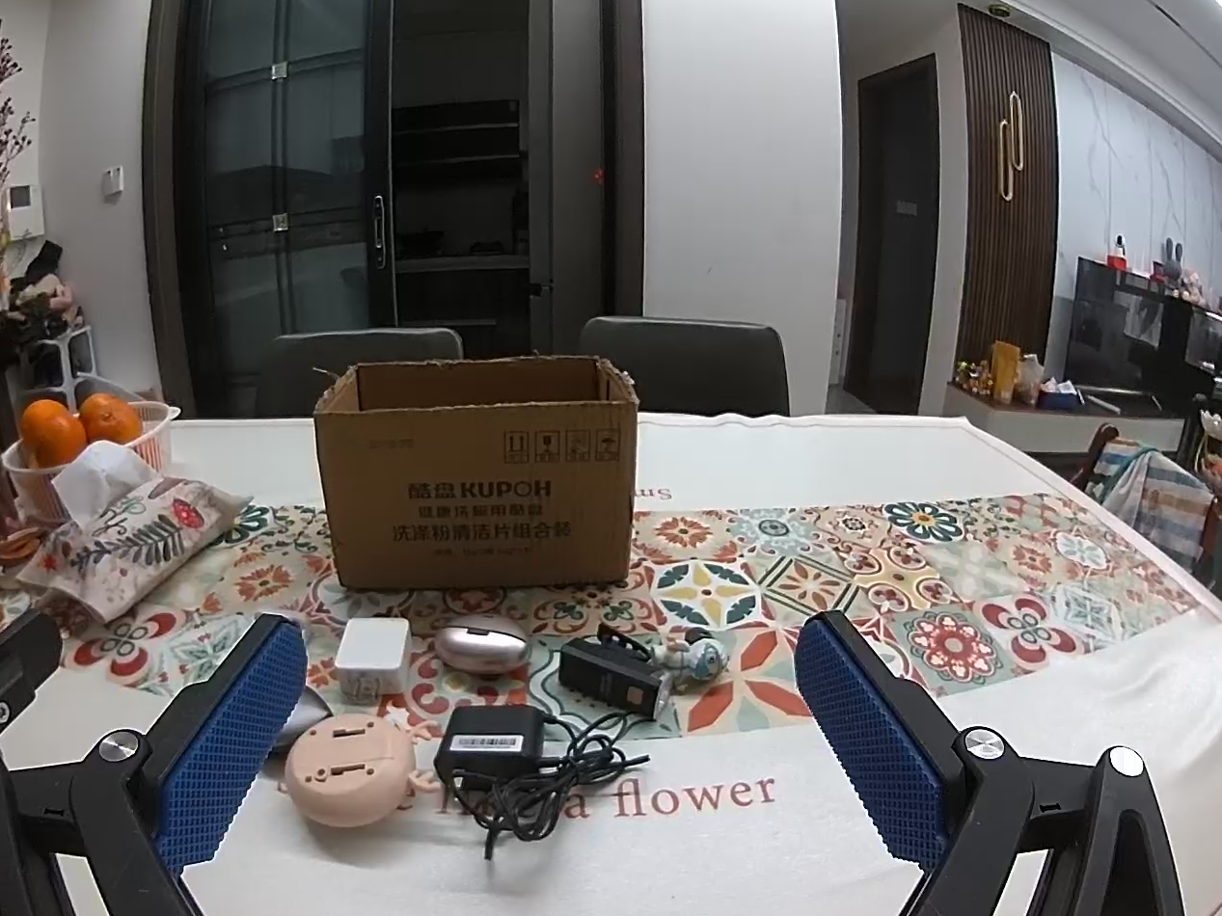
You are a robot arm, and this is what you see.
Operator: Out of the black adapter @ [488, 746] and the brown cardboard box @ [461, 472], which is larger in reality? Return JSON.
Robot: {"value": "brown cardboard box"}
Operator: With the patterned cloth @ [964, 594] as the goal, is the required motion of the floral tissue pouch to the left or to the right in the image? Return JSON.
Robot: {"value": "right"}
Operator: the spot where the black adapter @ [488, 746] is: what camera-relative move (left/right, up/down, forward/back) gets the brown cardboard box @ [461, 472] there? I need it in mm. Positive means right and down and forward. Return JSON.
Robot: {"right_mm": 29, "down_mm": 133, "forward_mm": -133}
